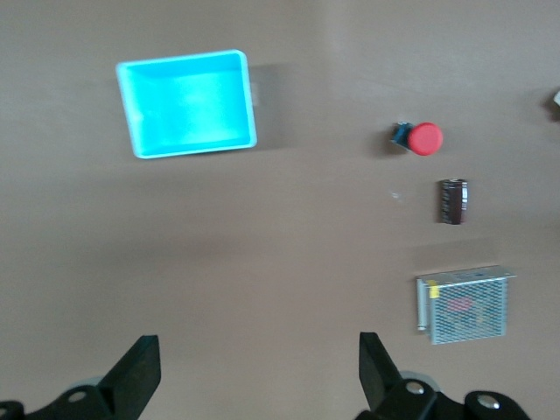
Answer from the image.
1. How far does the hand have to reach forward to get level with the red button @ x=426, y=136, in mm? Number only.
243
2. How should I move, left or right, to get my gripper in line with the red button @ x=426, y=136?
right
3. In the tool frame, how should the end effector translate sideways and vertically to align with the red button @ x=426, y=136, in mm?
right: 178 / up: 132
